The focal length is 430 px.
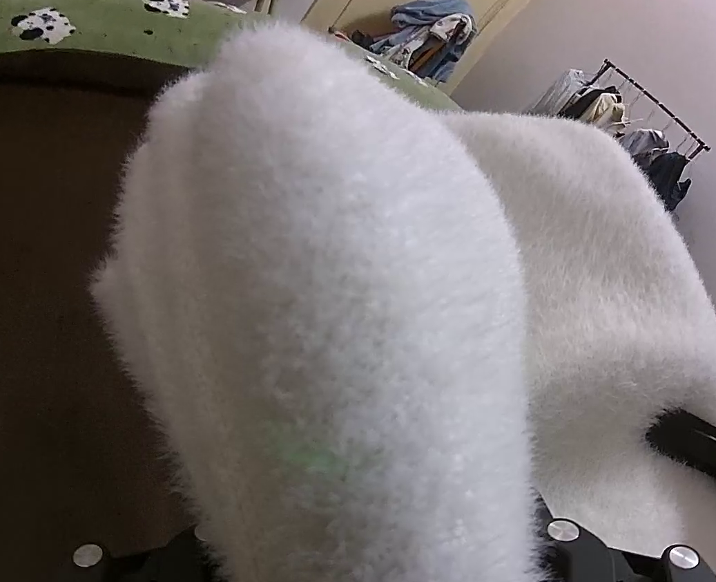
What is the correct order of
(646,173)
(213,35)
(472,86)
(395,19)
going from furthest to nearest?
(472,86)
(395,19)
(646,173)
(213,35)

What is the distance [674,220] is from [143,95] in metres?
1.843

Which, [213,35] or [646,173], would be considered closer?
[213,35]

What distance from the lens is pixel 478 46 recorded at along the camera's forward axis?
2315 mm

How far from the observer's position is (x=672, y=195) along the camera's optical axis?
4.048 ft

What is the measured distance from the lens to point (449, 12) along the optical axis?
5.732ft

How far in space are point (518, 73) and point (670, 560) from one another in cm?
262.7

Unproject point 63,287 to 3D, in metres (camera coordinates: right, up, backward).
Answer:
(-0.282, 0.013, -0.335)

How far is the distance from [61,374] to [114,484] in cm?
10.4

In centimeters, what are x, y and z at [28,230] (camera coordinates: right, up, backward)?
(-34.9, 7.7, -34.8)

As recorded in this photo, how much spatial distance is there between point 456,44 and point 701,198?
53.94 inches

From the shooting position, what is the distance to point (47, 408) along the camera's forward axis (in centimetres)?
25.7

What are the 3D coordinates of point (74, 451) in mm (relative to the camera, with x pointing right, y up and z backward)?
(-216, -111, -249)

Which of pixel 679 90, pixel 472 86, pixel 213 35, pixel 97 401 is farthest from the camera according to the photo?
pixel 472 86

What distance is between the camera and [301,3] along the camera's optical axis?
1847mm

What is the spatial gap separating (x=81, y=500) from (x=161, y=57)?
0.650 meters

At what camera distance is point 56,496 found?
21.8 cm

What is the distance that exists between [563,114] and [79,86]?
5.188ft

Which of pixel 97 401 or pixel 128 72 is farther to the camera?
pixel 128 72

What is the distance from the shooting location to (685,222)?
4.425ft

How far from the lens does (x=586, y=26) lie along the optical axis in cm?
175.0

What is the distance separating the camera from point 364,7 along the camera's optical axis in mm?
1963

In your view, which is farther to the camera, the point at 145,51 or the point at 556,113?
the point at 556,113
